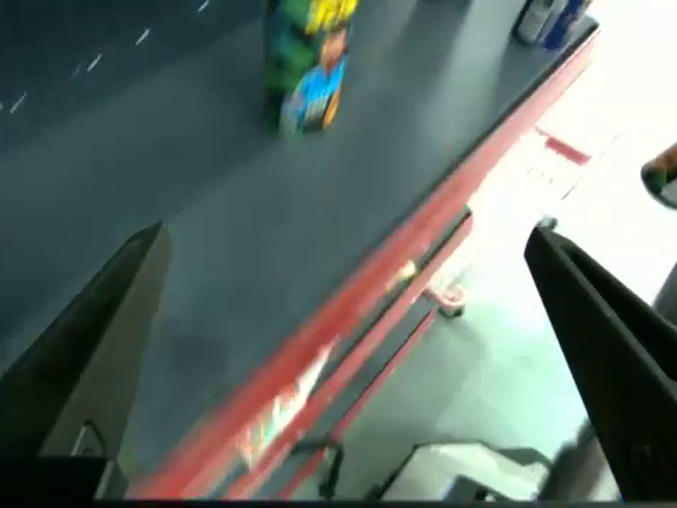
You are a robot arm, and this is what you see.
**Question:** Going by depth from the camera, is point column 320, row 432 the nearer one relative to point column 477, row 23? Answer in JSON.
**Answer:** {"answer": false}

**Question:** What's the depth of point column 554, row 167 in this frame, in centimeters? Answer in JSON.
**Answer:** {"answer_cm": 83.5}

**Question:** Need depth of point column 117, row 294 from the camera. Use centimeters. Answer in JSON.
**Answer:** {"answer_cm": 9.5}

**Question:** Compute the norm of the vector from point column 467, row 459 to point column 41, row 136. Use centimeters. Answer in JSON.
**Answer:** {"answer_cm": 96.1}

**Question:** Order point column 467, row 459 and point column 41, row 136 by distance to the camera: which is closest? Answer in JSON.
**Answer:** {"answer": "point column 41, row 136"}

